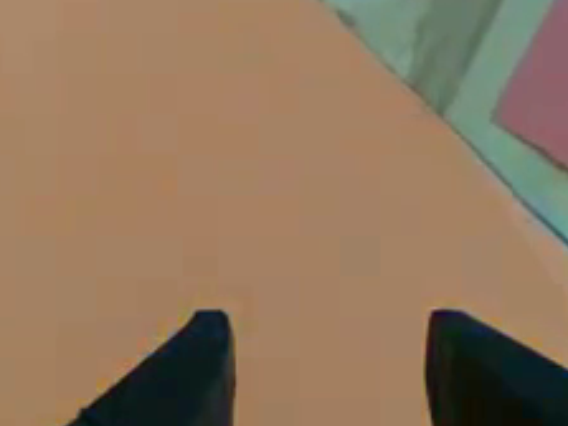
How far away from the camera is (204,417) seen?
77 mm

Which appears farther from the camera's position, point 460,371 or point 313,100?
point 313,100

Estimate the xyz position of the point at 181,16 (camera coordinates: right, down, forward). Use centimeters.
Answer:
(-3.6, -6.8, 28.4)

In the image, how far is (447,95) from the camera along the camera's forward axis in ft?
0.984

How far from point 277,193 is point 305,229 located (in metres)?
0.016

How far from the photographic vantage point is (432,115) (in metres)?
0.298

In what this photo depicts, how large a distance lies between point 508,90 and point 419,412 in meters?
0.121

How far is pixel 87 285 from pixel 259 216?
6.2cm

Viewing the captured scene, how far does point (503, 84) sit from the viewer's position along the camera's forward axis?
0.305 meters

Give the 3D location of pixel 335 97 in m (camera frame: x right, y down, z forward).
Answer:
(0.018, -0.041, 0.291)

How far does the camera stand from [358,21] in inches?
11.66

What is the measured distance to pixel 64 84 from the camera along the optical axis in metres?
0.273

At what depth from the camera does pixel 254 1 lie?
28.9 centimetres

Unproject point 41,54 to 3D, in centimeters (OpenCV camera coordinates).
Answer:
(-8.1, -5.3, 27.3)

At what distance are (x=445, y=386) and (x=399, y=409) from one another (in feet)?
0.635

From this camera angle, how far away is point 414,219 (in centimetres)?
29.3

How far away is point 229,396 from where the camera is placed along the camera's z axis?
9.1 cm

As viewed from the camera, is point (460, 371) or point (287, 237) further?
point (287, 237)

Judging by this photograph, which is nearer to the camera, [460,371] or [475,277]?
[460,371]

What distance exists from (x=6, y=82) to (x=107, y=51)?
0.035 meters

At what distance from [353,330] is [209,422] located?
0.207 m
